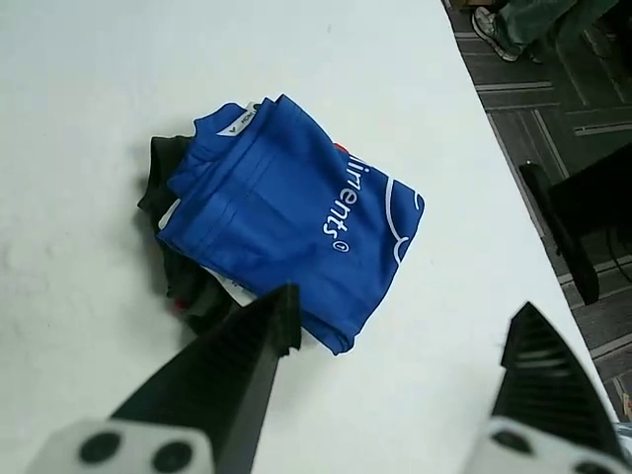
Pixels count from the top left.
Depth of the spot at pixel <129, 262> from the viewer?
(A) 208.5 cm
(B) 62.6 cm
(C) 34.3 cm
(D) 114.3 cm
C
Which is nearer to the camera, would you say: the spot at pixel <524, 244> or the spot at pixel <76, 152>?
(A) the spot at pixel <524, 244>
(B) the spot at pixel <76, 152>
B
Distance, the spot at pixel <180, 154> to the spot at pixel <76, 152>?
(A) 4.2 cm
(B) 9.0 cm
B
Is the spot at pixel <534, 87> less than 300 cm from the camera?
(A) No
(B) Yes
B
